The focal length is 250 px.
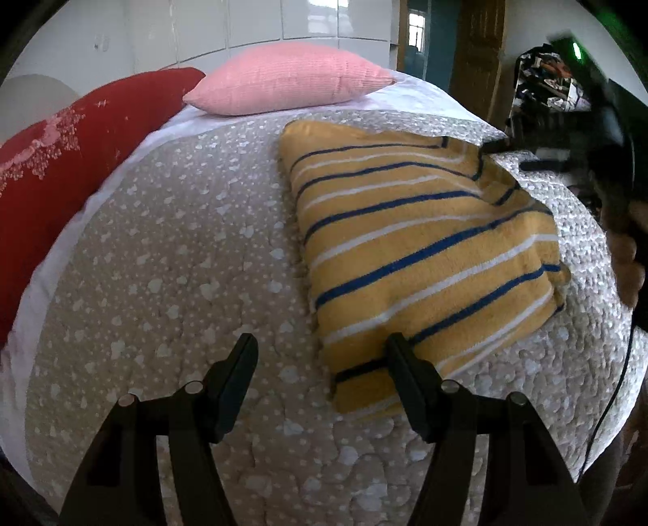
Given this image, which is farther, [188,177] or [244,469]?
[188,177]

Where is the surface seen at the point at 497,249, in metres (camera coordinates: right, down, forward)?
(0.113, -0.015, 0.131)

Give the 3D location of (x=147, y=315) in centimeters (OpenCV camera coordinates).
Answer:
(-13.0, 3.2, 15.2)

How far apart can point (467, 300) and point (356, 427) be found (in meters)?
0.09

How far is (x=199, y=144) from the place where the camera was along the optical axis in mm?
341

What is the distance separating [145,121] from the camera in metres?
0.39

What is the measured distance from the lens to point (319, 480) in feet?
0.30

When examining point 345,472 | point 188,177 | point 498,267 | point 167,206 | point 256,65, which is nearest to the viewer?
point 345,472

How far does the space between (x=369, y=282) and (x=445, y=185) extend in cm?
12.1

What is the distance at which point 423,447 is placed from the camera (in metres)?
0.10

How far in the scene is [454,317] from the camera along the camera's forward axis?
0.12m

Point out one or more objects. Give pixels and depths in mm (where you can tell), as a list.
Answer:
- pink pillow (288,77): 350 mm
- yellow garment (421,247): 140 mm
- black cable (617,389)
- red pillow (77,154)
- quilted bedspread (182,263): 183 mm

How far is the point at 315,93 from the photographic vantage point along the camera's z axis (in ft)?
1.28

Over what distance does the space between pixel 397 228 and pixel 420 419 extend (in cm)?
11.4

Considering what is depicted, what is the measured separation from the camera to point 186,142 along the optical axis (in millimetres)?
350

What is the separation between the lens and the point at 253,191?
0.24 m

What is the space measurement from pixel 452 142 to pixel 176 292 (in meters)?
0.32
